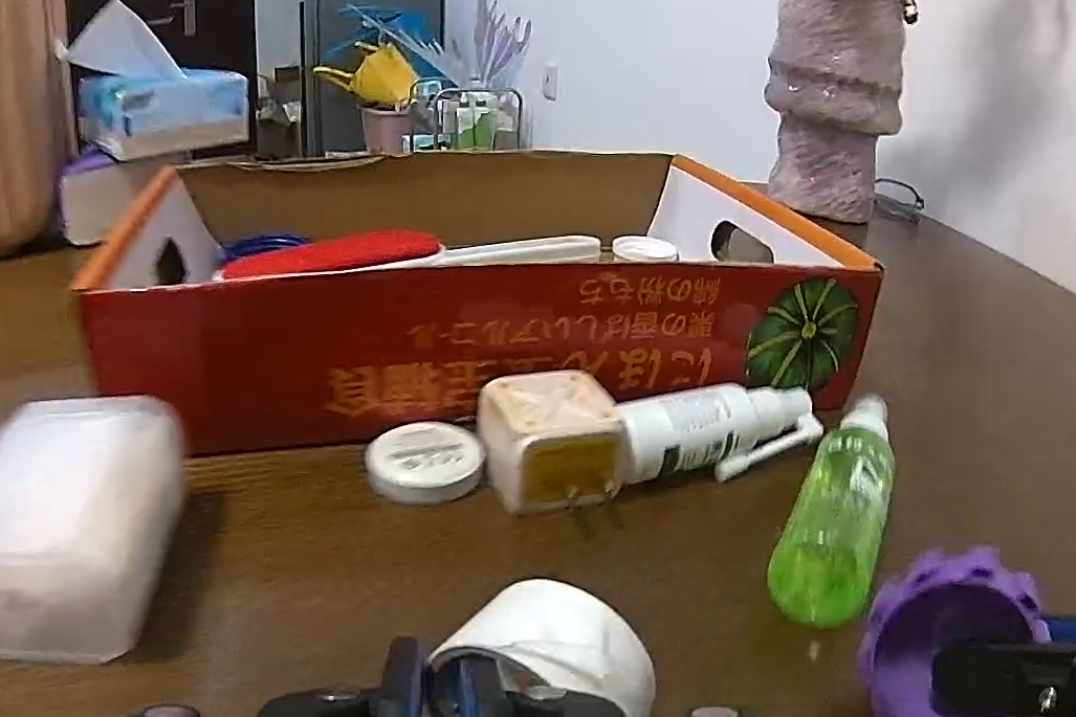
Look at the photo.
> If a visual-servo error is the green spray bottle near column 840, row 517's pixel position minus the white tape roll's, does the x part of that error point right or left?
Right.
> If the image were rotated 180 degrees, which side of the beige plug cube near column 552, row 444 would the white spray bottle near column 720, row 423 be on, right or left?
Left.
> Suppose the white plastic box near column 55, row 528 gets bumped leftward in the photo. Does that move it toward the centre?
No.
> Suppose the lens is sharp at the distance of the white tape roll. Is the beige plug cube near column 552, row 444 blurry from being behind the focus or in front of the focus?
Behind the focus.
> Which direction, left or right, must x grow across the image so that the white spray bottle near column 720, row 423 gets a smaller x than the beige plug cube near column 552, row 444?
Left.
> With pixel x increasing to the right, is the white plastic box near column 55, row 528's x-coordinate minus the image centre's x negative or positive?
Negative.
